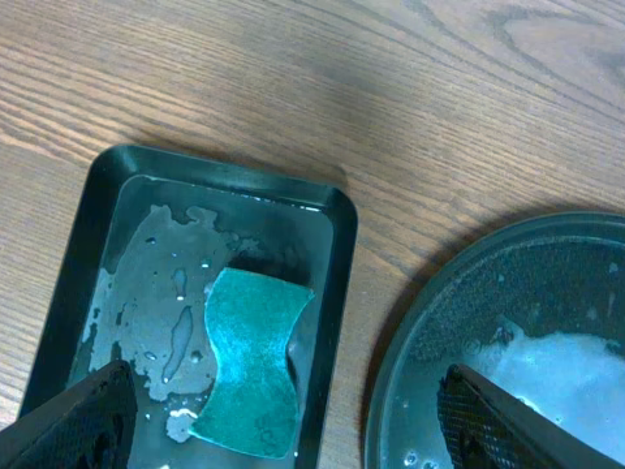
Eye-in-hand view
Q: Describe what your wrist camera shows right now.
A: A dark rectangular tray with a wet bottom sits on a wooden surface, holding a teal sponge with curved-in sides. To its right is part of a round dark container with some water and a whitish, foamy-looking patch inside. Two dark gripper fingers reach in from the bottom edge.
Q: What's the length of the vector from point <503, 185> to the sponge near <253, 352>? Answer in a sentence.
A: They're about 9.6 inches apart.
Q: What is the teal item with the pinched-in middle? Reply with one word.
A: Sponge
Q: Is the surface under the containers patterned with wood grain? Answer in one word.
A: Yes
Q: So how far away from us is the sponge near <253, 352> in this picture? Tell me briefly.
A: About 11.0 inches from the camera.
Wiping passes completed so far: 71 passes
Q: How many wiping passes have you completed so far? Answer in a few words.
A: 71 passes
